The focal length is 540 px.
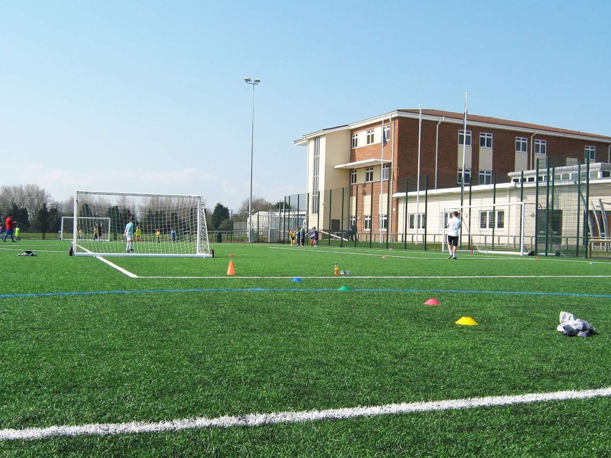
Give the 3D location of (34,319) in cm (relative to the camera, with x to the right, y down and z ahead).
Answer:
(-256, 86, 513)

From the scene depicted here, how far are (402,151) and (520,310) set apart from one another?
126 feet

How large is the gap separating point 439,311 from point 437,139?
133 ft

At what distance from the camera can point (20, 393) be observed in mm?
2978

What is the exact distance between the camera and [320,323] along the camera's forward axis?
529 cm

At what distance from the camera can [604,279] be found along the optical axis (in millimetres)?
10742

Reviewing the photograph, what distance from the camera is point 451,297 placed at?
292 inches

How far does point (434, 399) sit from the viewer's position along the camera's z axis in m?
3.02

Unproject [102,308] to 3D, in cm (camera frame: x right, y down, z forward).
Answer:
(-223, 87, 595)

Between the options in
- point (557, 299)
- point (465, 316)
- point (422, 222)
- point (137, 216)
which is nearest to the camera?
point (465, 316)

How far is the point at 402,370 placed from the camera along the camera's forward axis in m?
3.62

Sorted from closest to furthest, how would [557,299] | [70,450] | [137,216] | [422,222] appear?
[70,450], [557,299], [137,216], [422,222]

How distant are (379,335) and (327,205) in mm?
42836

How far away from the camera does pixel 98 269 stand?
11.5 meters

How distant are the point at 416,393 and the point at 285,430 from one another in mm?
929

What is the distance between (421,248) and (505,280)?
1983cm

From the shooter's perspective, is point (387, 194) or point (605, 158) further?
point (387, 194)

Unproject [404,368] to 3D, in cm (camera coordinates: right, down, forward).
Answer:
(67, 94, 368)

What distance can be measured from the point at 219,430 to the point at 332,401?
699 millimetres

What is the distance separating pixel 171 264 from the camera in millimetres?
13625

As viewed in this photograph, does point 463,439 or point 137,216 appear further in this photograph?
point 137,216

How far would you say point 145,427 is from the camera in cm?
254

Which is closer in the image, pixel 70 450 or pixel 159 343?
pixel 70 450
